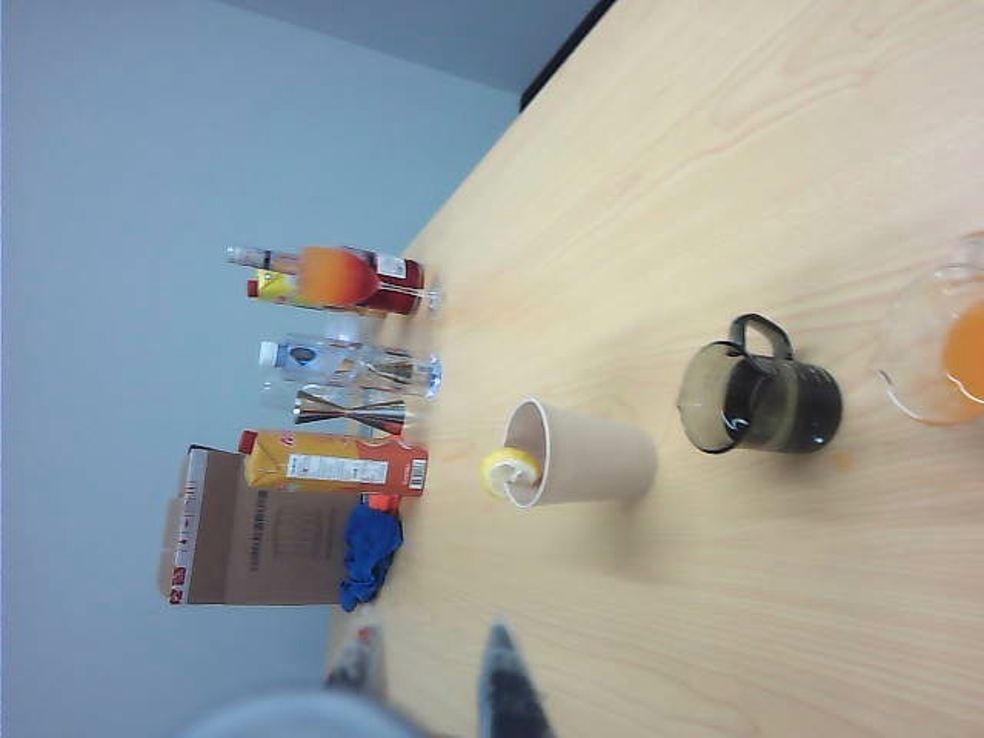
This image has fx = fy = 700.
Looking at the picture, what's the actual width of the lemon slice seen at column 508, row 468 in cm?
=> 2.7
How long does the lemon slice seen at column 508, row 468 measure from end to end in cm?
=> 4.2
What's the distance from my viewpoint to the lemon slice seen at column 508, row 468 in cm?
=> 50.5
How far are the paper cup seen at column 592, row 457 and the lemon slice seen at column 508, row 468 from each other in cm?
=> 6.7
